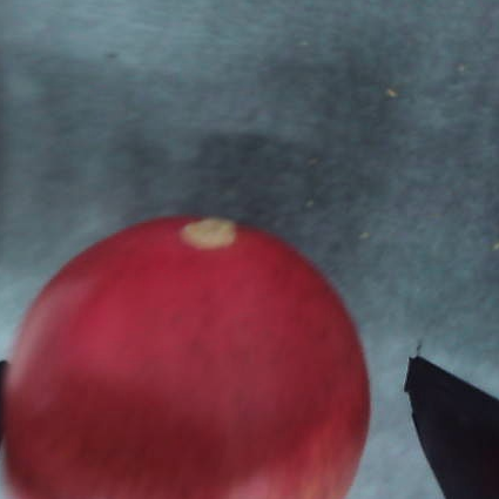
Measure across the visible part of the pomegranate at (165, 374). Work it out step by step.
Real size: about 6.9 cm
Edge pixels: (6, 374), (368, 374)
Size in the image = 368 - 6 = 362 px
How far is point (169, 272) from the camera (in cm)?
9.7
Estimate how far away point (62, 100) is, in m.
0.153
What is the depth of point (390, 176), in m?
0.134
